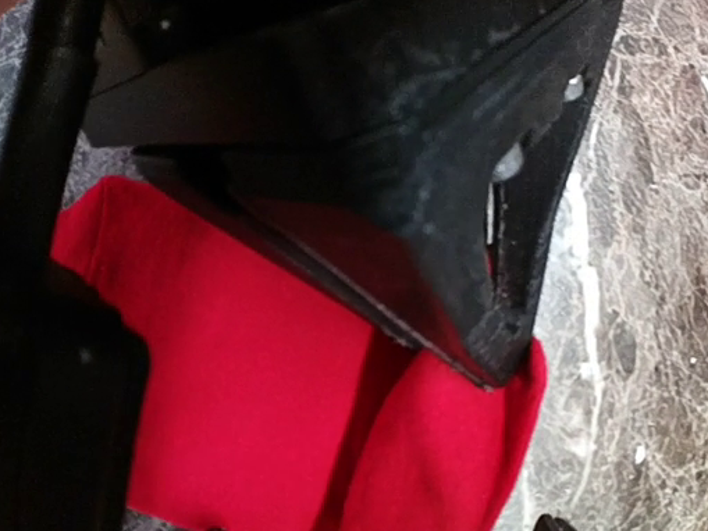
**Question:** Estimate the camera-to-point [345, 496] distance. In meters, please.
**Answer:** 0.104

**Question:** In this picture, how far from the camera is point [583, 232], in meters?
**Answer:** 0.123

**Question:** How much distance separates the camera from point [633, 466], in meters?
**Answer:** 0.113

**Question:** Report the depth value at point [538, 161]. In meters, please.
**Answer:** 0.074

